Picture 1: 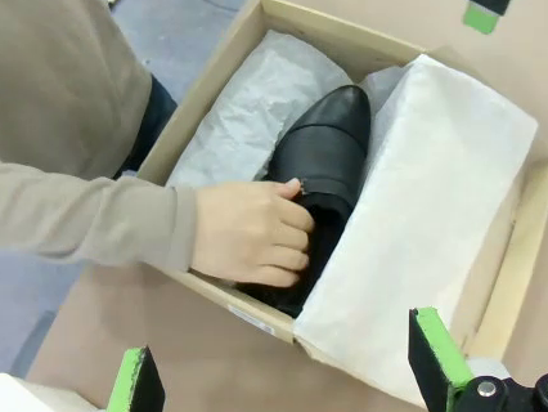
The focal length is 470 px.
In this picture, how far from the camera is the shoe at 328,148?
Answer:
About 469 millimeters.
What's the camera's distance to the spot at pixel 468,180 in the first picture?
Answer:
About 485 millimeters.
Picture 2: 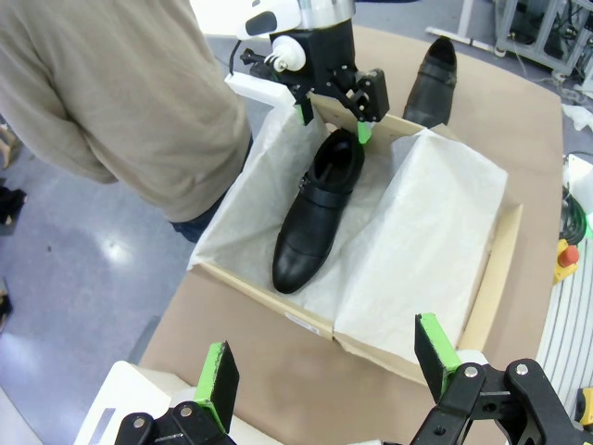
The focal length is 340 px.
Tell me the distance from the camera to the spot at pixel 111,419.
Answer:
About 376 millimeters.
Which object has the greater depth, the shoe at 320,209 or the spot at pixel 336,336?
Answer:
The shoe at 320,209.
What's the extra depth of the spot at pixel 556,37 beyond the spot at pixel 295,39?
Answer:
About 1269 millimeters.
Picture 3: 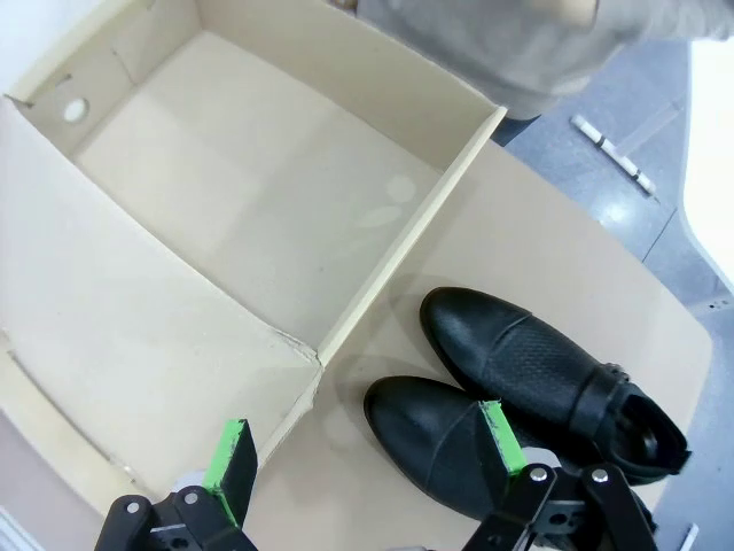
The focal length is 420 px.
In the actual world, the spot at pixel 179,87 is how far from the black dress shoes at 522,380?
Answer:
About 416 millimeters.
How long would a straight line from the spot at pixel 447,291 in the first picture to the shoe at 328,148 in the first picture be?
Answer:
About 193 millimeters.
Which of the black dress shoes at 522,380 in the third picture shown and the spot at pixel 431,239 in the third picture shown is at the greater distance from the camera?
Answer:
The spot at pixel 431,239 in the third picture shown.
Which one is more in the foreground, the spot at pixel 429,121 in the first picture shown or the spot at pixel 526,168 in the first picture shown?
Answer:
The spot at pixel 429,121 in the first picture shown.
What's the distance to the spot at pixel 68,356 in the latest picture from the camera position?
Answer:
About 256 millimeters.
